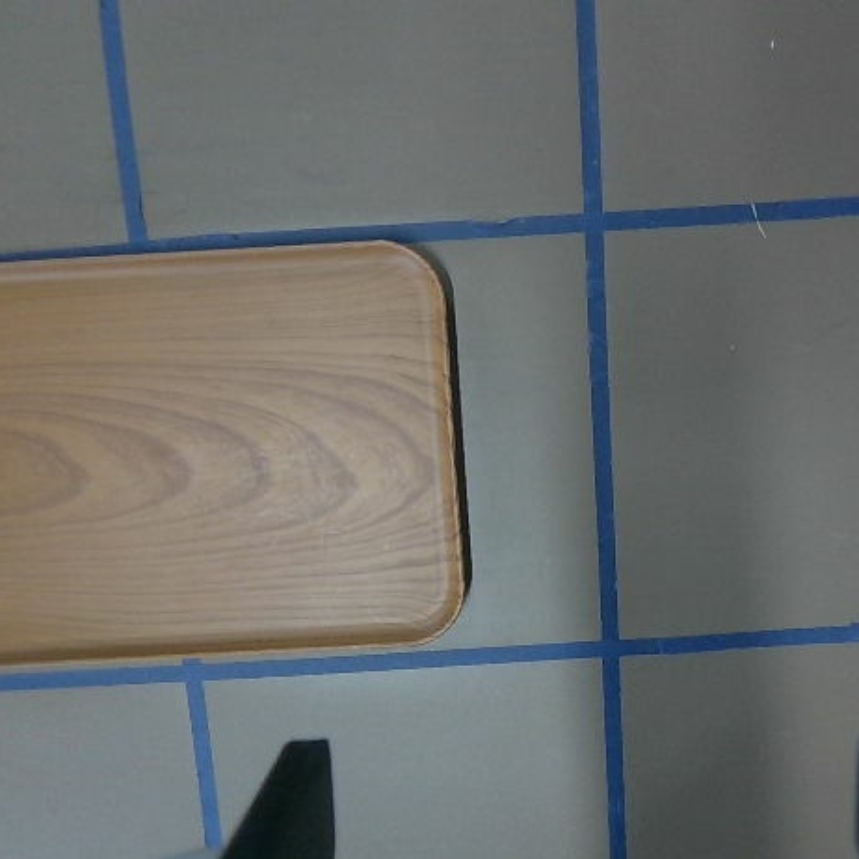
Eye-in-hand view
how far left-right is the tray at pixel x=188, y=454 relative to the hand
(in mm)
Left 200 mm.
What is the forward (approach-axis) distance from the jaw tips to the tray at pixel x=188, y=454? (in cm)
32.2 cm.
